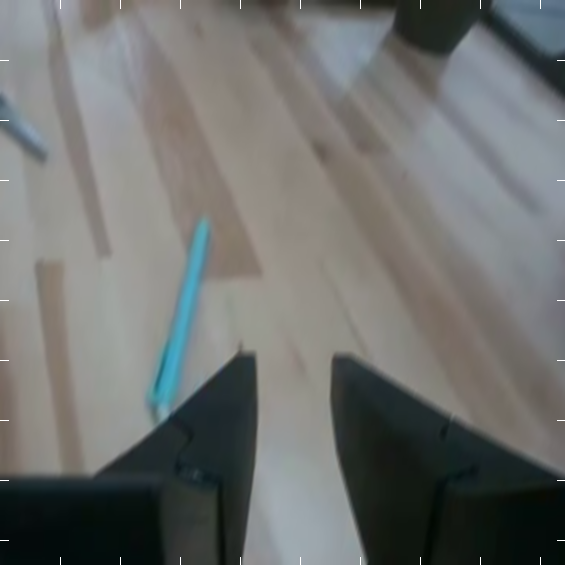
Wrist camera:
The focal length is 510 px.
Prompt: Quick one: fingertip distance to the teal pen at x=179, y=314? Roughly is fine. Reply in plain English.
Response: Around 182 mm to the teal pen at x=179, y=314.

